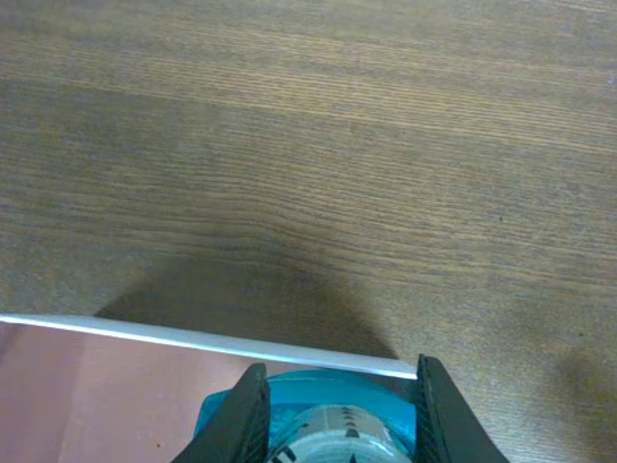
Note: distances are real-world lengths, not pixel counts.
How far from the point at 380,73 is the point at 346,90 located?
28mm

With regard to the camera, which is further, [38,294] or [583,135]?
[583,135]

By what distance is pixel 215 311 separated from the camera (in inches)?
10.39

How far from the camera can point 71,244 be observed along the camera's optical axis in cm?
27.3

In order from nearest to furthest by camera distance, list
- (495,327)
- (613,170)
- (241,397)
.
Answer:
(241,397) → (495,327) → (613,170)

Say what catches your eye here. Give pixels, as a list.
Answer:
- teal bottle (331, 424)

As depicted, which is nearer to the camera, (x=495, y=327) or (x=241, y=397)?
(x=241, y=397)

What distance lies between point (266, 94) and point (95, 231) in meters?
0.144

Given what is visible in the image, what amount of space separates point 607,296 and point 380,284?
0.146m

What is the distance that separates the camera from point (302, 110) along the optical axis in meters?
0.292

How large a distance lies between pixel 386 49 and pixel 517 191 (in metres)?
0.134

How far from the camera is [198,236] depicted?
274 mm

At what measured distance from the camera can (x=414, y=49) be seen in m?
0.302

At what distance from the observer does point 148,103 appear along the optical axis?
29.3 cm

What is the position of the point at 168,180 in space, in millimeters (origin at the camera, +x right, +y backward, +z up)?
(-91, -282, 34)

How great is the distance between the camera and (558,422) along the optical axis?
0.821 feet

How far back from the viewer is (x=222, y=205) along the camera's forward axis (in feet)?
0.912

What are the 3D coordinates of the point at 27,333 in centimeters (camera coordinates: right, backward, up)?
(-12.9, -19.9, -4.7)
